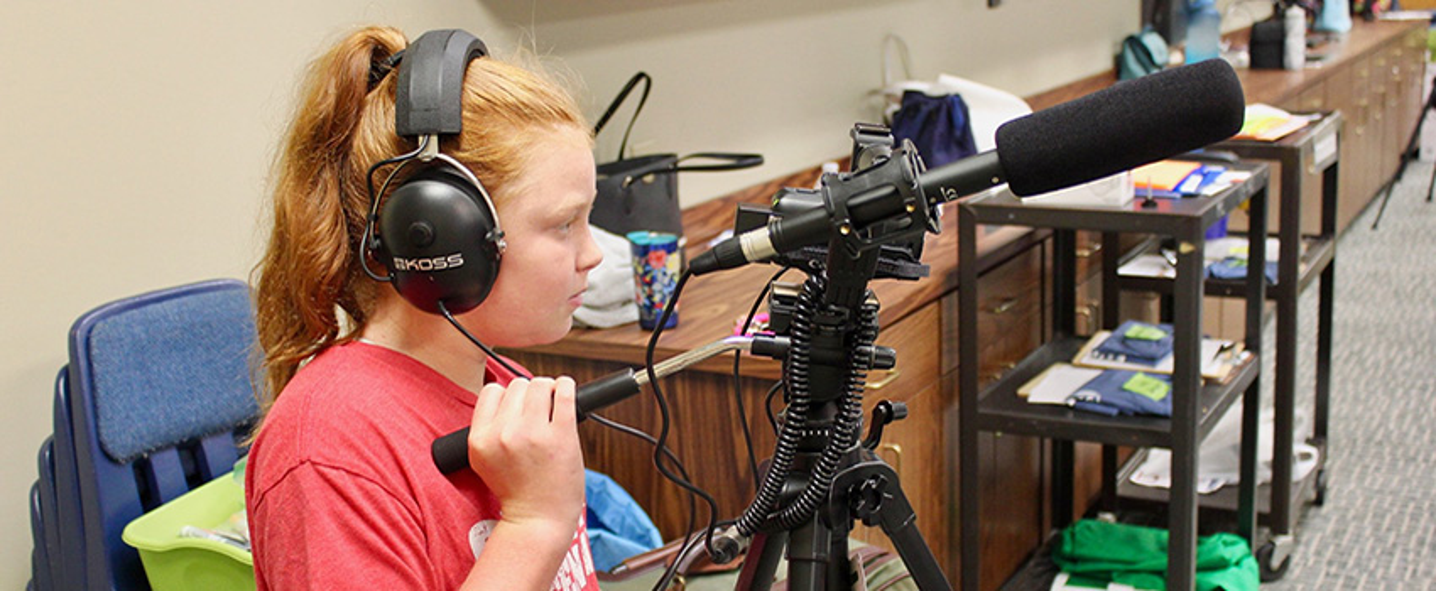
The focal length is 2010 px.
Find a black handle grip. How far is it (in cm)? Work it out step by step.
Location: (583, 401)
Edge pixels: (435, 458), (636, 380)
Size in the image = √((636 - 435)² + (458 - 380)²) = 216 px
Physical size ≈ 15.0 cm
Distance = focal length · physical size / size in the image = 2010 · 15.0 / 216 = 139.6 cm
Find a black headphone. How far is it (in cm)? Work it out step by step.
Location: (435, 188)
Edge pixels: (431, 32), (435, 313)
Size in the image = √((435 - 431)² + (313 - 32)²) = 281 px
Physical size ≈ 20.4 cm
Distance = focal length · physical size / size in the image = 2010 · 20.4 / 281 = 145.9 cm
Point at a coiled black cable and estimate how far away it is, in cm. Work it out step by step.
Location: (801, 414)
Edge pixels: (781, 525), (825, 282)
Size in the image = √((825 - 781)² + (525 - 282)²) = 247 px
Physical size ≈ 18.0 cm
Distance = focal length · physical size / size in the image = 2010 · 18.0 / 247 = 146.5 cm
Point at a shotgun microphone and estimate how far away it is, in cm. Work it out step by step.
Location: (1039, 156)
Edge pixels: (690, 267), (1237, 90)
Size in the image = √((1237 - 690)² + (267 - 90)²) = 575 px
Physical size ≈ 37.8 cm
Distance = focal length · physical size / size in the image = 2010 · 37.8 / 575 = 132.1 cm
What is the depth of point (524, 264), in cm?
152.0
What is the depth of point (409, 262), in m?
1.46
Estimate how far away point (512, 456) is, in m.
1.39
